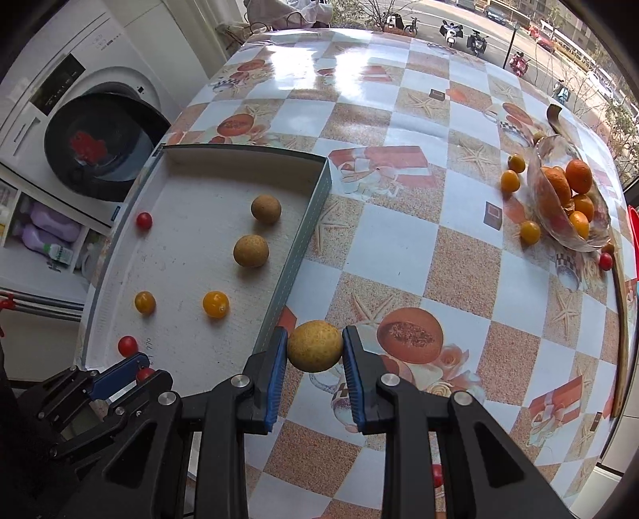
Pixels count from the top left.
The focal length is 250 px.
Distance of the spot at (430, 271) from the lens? That's 7.0 in.
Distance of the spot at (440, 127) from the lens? That's 8.2 in.
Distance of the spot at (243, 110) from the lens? That's 10.3 in.
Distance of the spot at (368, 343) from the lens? That's 6.9 in.
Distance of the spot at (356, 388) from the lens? That's 3.1 in.
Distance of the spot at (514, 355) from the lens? That's 5.8 in.
